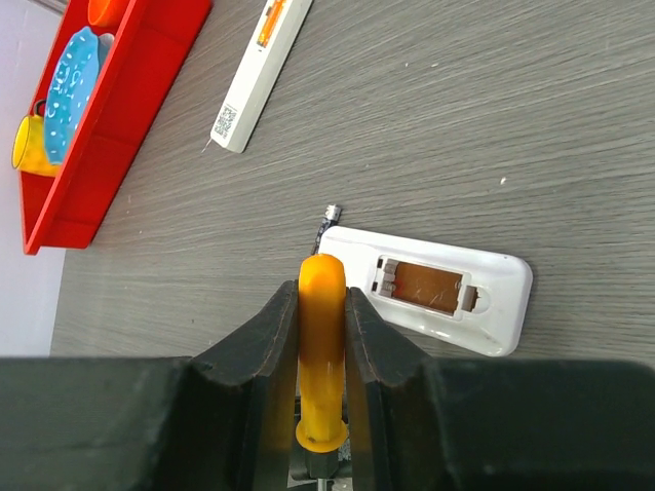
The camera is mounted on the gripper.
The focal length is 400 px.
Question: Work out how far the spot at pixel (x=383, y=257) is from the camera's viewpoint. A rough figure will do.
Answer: Around 23 cm.

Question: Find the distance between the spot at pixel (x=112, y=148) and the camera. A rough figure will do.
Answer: That's 51 cm.

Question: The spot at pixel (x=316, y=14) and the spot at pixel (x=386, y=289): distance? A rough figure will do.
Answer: roughly 24 cm

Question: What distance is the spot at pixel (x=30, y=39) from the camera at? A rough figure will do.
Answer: Around 71 cm.

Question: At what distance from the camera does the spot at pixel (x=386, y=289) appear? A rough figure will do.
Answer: The spot at pixel (x=386, y=289) sits about 23 cm away.

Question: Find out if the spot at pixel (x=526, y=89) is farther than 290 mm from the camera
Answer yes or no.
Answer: no

